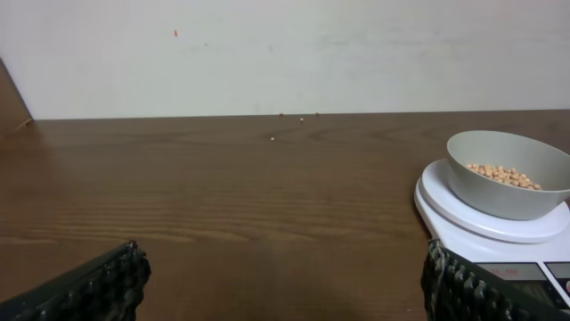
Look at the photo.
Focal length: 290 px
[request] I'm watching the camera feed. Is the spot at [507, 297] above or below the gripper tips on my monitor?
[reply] below
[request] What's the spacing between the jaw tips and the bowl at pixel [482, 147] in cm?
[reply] 34.3 cm
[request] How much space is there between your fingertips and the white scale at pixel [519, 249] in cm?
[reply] 28.4 cm
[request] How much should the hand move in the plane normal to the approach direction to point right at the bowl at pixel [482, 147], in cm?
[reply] right: 23.2 cm, then down: 6.4 cm
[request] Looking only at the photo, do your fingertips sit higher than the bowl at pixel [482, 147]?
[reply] no
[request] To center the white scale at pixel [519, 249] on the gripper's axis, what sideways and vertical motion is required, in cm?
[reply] right: 21.9 cm, then down: 12.1 cm
